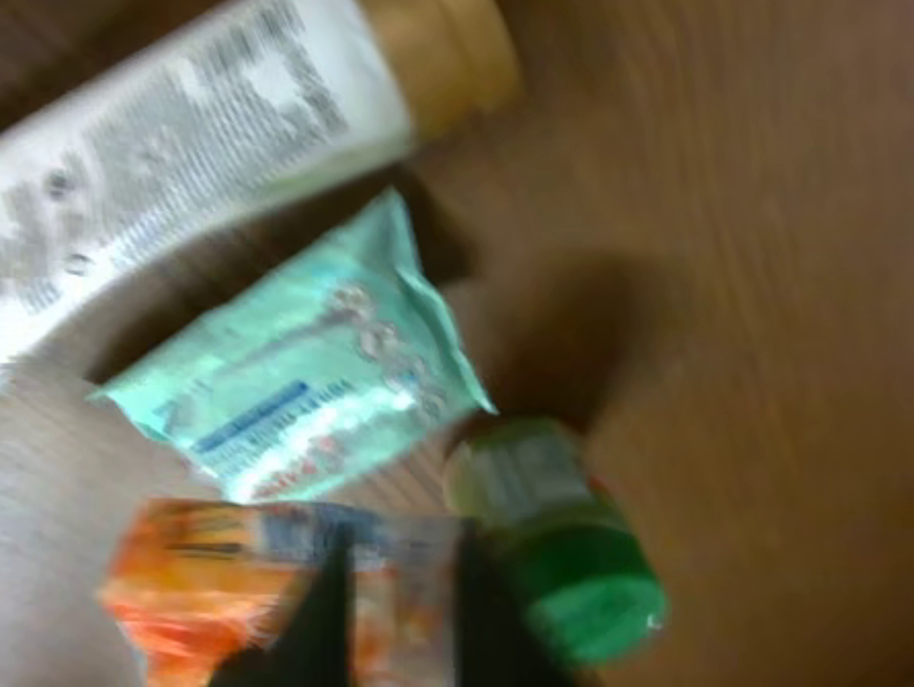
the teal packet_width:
99 millimetres
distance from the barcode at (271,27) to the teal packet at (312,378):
104 millimetres
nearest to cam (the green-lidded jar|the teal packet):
the teal packet
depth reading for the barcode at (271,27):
144 millimetres
